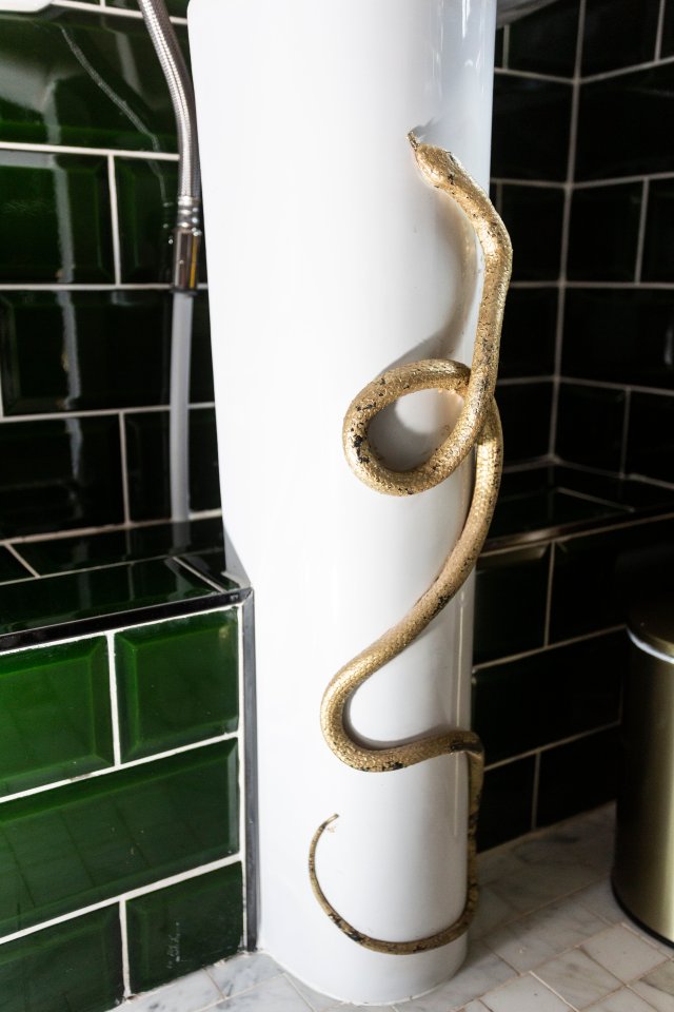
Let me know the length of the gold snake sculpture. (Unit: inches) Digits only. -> 22.0
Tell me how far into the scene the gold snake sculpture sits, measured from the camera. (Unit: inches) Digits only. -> 41.7
